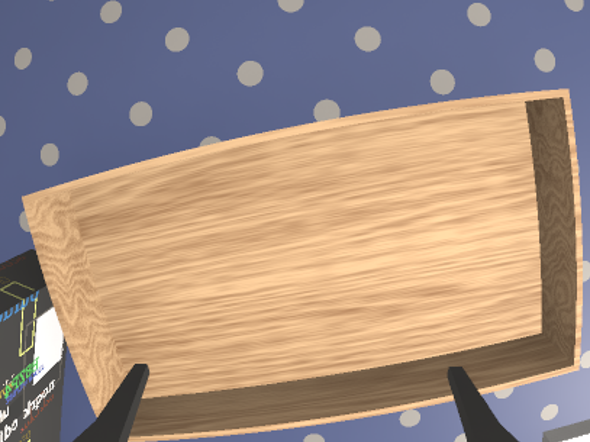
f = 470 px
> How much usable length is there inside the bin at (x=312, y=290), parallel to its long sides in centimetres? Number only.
20.7
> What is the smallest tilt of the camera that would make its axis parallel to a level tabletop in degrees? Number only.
79
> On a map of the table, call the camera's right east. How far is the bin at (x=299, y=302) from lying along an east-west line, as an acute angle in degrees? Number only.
11
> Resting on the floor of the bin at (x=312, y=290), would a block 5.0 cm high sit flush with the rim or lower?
No
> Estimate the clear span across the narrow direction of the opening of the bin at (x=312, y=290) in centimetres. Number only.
11.0
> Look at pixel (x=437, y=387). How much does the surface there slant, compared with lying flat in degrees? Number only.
90
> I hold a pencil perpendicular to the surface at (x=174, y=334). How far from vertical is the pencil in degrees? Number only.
0
